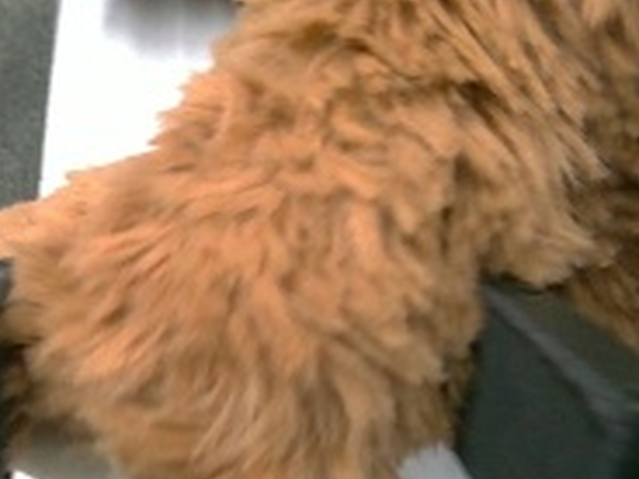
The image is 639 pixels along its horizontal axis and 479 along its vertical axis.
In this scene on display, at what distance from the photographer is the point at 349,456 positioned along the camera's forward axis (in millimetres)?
85

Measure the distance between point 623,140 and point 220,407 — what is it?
57 millimetres

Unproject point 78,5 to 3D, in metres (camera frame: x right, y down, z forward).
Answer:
(-0.070, -0.068, 0.210)

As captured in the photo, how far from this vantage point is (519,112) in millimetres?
91

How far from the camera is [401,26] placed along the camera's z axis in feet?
0.289

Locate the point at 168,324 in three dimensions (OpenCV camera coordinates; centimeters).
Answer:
(-1.6, 0.9, 8.0)

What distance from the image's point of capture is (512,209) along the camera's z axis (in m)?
0.093

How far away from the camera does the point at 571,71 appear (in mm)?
93

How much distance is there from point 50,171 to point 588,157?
12.9 centimetres

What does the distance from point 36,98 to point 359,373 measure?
114.2 cm

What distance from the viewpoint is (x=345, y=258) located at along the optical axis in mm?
83

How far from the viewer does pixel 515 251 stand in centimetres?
9.6

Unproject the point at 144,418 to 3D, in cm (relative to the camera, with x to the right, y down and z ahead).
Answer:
(-1.9, 2.0, 8.0)

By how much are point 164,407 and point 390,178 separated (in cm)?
3.5

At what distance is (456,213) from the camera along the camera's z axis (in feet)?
0.298

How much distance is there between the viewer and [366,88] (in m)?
0.088
